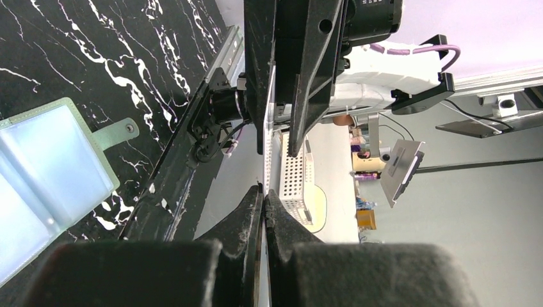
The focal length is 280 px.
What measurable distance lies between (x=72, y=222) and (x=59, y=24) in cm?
19.3

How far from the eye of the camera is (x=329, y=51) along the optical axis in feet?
0.60

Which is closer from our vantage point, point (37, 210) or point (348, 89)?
point (37, 210)

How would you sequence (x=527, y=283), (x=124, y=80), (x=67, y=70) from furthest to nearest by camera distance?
1. (x=527, y=283)
2. (x=124, y=80)
3. (x=67, y=70)

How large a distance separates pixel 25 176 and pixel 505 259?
10.948 feet

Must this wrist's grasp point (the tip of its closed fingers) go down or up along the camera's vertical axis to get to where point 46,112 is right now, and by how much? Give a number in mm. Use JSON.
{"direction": "up", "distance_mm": 57}

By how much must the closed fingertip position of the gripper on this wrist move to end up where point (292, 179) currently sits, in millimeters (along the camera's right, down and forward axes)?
(86, 56, 731)

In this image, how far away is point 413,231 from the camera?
2.69m

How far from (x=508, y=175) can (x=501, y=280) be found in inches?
42.90

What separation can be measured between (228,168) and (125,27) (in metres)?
0.32

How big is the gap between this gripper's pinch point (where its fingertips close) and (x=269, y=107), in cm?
4.7

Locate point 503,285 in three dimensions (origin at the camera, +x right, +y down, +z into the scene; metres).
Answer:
(2.032, 1.109, 2.345)

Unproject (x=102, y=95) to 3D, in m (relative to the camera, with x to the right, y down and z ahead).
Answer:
(-0.183, -0.068, 0.306)

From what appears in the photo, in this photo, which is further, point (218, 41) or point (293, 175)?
point (293, 175)

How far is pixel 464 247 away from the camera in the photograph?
8.338 feet

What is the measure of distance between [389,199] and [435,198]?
8.013ft

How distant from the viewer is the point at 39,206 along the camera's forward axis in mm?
227

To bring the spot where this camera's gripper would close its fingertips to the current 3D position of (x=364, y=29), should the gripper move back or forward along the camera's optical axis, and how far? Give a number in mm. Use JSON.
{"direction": "forward", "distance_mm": 111}

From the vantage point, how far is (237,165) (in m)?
0.62

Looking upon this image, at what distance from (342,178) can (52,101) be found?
2653mm

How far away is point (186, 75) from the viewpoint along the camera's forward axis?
1.547 ft

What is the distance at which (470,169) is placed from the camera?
115.26 inches

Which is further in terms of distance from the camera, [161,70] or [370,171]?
[370,171]

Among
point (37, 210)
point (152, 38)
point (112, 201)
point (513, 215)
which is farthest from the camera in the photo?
point (513, 215)

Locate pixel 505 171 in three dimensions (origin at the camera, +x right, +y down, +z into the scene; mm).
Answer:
(2490, 161, 2846)

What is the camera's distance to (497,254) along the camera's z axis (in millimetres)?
2466

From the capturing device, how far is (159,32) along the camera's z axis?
1.367 feet
